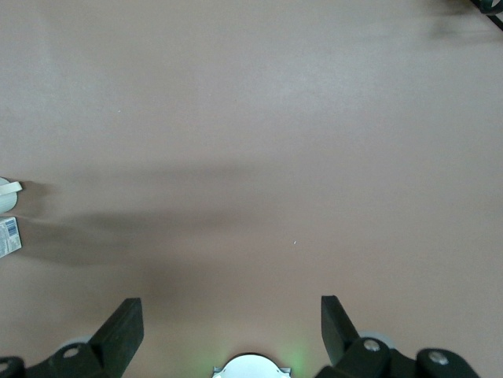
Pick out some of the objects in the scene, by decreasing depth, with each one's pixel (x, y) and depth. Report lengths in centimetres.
1. white box: [10, 242], 62.8 cm
2. white mug: [9, 190], 60.6 cm

